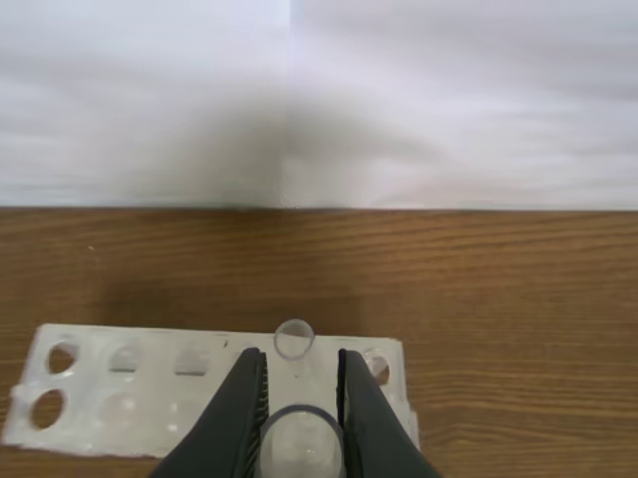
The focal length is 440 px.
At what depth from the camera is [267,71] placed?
251 millimetres

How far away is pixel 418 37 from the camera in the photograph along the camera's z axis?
238mm

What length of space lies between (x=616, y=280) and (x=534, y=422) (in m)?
0.143

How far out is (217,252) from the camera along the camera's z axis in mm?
335

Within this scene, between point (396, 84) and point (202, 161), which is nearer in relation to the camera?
point (396, 84)

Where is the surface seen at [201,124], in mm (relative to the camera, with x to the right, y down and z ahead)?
(-77, -75, 282)

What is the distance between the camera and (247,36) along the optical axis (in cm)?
23.2

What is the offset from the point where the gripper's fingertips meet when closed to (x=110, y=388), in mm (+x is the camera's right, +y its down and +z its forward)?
(-93, 38, 97)

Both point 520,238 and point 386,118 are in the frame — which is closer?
point 386,118

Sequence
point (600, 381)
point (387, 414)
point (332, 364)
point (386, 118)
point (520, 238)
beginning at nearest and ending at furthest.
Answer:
point (387, 414) → point (332, 364) → point (386, 118) → point (600, 381) → point (520, 238)

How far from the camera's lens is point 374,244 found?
1.155 feet

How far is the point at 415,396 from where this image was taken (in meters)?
0.296

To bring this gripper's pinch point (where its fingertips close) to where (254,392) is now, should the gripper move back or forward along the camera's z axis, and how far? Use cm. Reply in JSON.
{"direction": "back", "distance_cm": 2.4}

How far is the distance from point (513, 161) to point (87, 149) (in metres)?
0.307

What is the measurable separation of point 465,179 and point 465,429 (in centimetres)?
18.1

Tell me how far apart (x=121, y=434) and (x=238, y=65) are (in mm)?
199

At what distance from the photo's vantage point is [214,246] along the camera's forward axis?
337 mm

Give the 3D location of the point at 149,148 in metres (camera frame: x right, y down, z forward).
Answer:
(-0.118, -0.063, 0.297)

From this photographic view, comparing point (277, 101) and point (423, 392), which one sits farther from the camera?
point (423, 392)

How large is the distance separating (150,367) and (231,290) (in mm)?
122

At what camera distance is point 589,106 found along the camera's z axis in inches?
11.20

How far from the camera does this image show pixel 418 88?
26.7 centimetres

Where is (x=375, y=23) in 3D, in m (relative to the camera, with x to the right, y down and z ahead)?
(0.029, -0.113, 0.229)

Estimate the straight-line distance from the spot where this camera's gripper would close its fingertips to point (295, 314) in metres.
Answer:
0.218

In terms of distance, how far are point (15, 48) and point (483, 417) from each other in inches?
14.08

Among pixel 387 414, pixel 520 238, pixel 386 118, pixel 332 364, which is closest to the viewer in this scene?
pixel 387 414

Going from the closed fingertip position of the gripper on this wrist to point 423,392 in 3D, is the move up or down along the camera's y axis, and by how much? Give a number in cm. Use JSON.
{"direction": "down", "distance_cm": 7.3}
